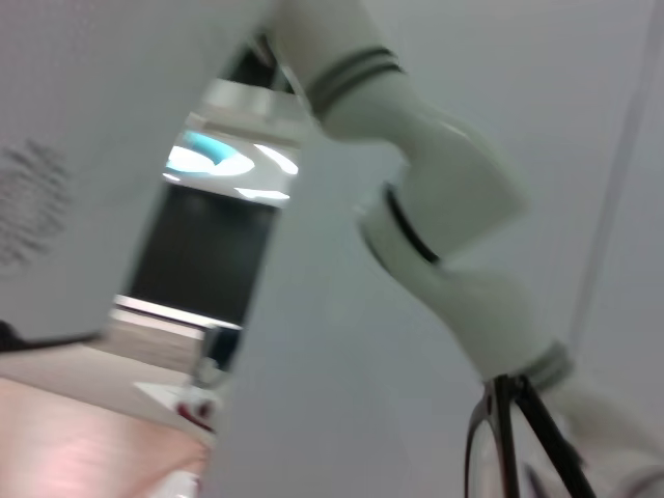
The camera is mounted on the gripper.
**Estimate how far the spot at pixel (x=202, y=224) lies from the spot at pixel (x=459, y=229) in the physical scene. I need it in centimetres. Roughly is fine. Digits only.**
209

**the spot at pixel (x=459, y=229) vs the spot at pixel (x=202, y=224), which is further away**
spot at pixel (x=202, y=224)

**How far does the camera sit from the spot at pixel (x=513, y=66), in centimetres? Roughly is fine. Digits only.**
74

